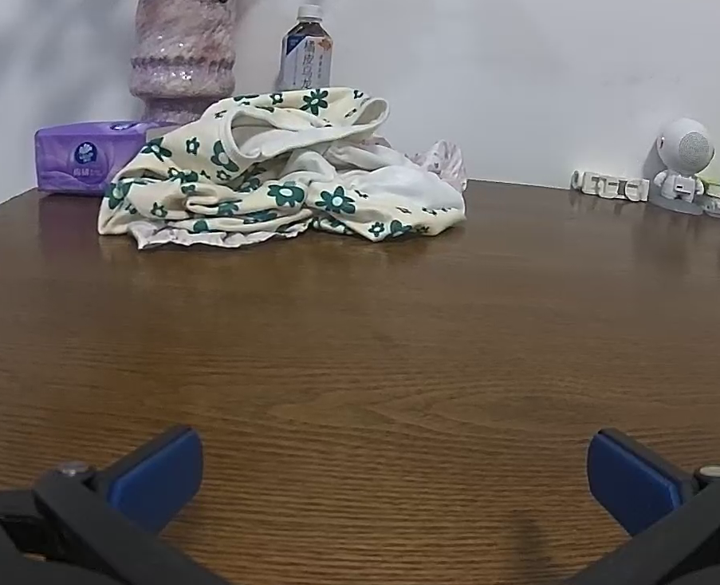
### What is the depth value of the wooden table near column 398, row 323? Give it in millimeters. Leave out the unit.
326

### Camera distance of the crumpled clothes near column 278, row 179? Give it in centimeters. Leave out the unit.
47.9

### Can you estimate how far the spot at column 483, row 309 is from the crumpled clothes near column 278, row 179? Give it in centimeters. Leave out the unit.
21.7

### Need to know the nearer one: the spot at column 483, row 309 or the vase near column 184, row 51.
spot at column 483, row 309

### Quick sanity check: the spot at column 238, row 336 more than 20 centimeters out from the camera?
yep

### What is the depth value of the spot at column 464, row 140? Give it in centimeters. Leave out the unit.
77.2

